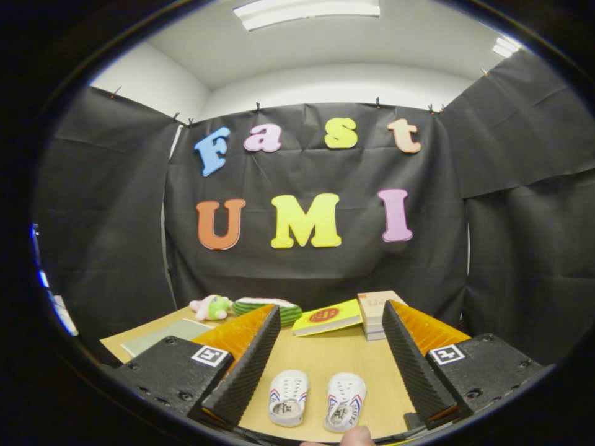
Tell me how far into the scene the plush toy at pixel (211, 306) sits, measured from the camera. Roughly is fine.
74 cm
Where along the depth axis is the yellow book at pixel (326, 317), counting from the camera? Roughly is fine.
67 cm
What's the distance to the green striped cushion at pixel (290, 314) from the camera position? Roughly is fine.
72 cm
